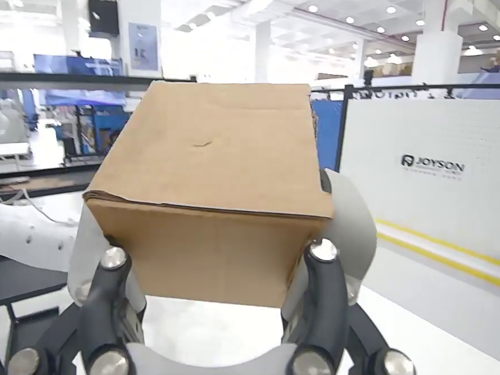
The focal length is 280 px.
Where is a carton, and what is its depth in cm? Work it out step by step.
Pixel: (209, 191)
Edges: (86, 191), (331, 196)
Size in the image = sqrt((331 - 86)**2 + (196 - 191)**2) = 245 px
Physical size ~ 7.8 cm
Distance = focal length * physical size / size in the image = 280 * 7.8 / 245 = 8.9 cm
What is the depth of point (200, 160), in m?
0.097
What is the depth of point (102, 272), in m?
0.084
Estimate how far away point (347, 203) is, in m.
0.099
